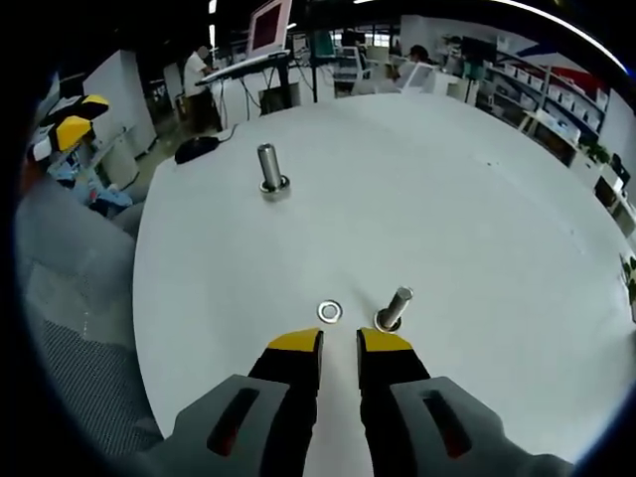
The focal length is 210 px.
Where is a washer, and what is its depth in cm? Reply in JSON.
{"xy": [330, 312], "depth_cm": 15.4}
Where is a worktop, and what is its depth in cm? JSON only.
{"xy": [477, 229], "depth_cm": 20.1}
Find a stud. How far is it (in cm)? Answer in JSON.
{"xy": [393, 309], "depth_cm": 11.2}
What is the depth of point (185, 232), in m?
0.217
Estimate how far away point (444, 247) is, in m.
0.187
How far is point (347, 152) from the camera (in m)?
0.308
